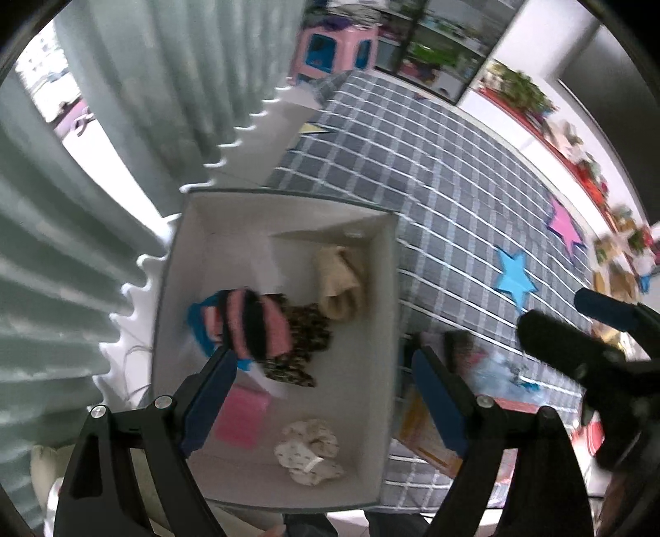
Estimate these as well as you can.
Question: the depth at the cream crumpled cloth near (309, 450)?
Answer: 191 millimetres.

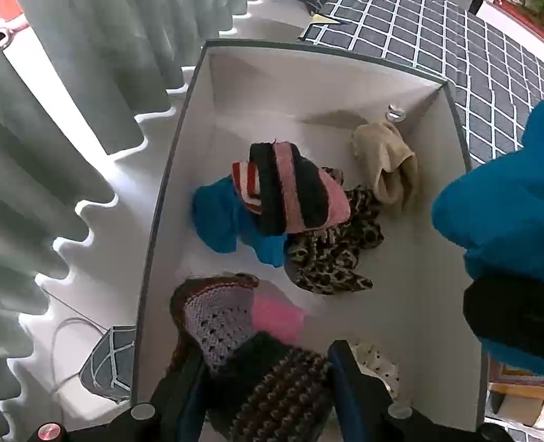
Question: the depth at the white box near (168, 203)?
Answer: 179 millimetres.

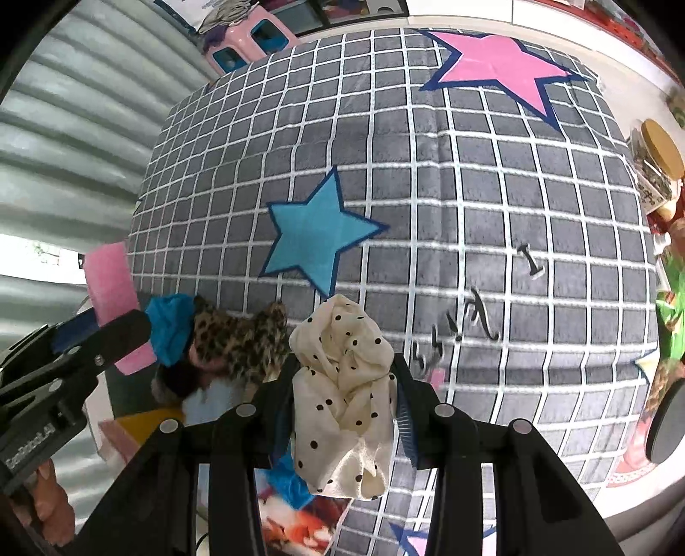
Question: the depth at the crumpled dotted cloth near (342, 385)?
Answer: 98 millimetres.

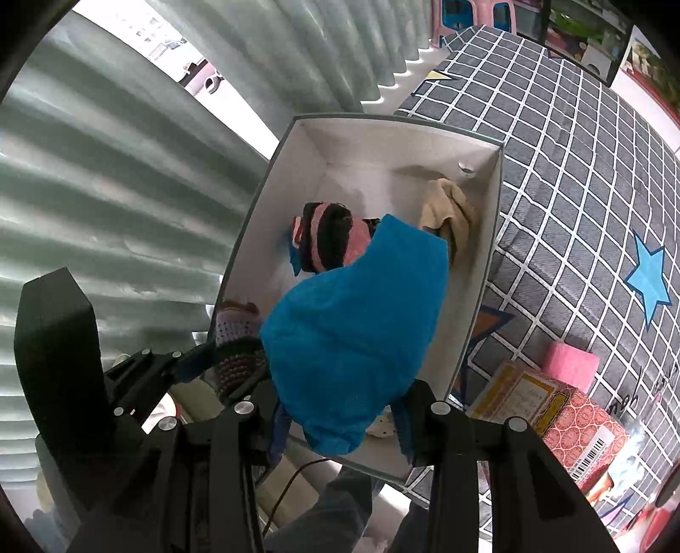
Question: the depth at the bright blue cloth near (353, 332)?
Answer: 82 millimetres.

